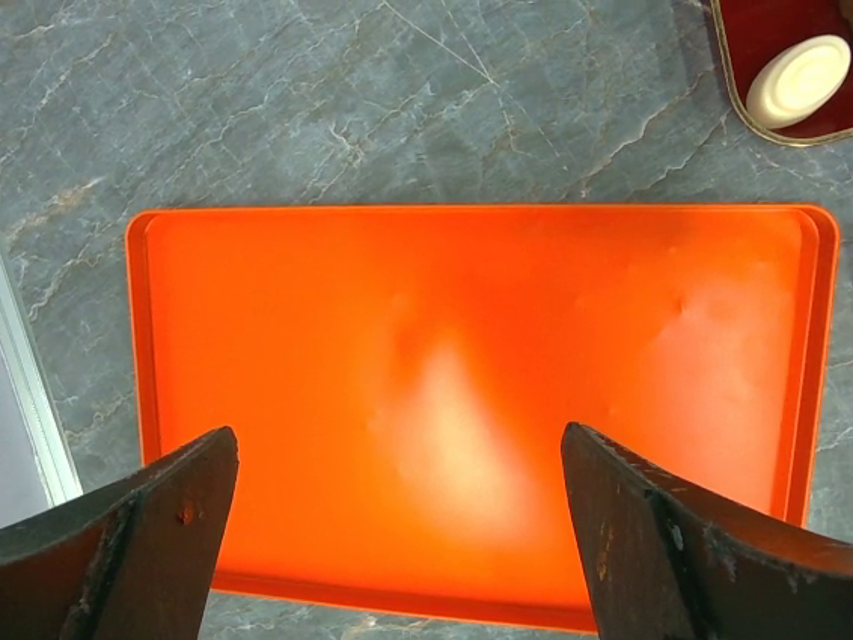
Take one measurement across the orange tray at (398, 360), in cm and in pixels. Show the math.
Real size ≈ 33.0 cm
Edge pixels: (140, 417), (816, 417)
Size in the image = 816 - 140 = 676 px
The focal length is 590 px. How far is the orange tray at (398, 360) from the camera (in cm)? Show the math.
Depth = focal length · real size / size in the image = 590 · 33.0 / 676 = 28.8 cm
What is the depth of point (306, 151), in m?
0.28
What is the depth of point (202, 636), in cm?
34.1
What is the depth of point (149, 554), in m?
0.10
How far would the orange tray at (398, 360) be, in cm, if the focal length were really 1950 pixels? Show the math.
Depth = focal length · real size / size in the image = 1950 · 33.0 / 676 = 95.2 cm
